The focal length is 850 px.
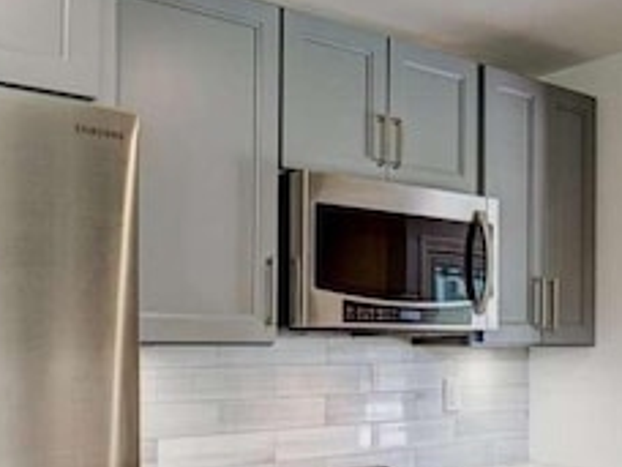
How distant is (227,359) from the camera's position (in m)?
2.53

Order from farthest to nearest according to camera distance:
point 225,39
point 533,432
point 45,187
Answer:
1. point 533,432
2. point 225,39
3. point 45,187

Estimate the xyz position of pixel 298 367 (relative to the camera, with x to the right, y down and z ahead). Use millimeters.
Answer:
(-44, 436, 2698)

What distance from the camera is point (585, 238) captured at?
3.20 m

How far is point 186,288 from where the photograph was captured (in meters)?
2.12

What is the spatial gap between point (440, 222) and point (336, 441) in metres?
0.79

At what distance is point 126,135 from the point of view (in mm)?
1597

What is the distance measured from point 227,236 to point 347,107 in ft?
1.86

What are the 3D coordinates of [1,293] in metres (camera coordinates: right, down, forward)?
(-0.53, 0.10, 1.41)

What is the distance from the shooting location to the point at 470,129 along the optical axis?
2.83 m

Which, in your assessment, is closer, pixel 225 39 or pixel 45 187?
pixel 45 187

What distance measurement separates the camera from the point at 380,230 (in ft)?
8.04

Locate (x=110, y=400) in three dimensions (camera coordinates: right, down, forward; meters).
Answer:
(-0.37, 0.31, 1.52)

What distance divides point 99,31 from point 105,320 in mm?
652

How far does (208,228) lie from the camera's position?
2.17 m

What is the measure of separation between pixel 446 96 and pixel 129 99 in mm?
1115

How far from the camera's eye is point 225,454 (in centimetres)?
249

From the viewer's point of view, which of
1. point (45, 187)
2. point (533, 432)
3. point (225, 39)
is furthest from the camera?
point (533, 432)

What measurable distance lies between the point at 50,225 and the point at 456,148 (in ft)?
5.29

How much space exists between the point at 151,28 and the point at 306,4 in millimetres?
791

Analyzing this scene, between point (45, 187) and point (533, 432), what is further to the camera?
point (533, 432)

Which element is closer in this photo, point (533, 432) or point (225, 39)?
point (225, 39)

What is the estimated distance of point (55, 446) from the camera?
144 centimetres
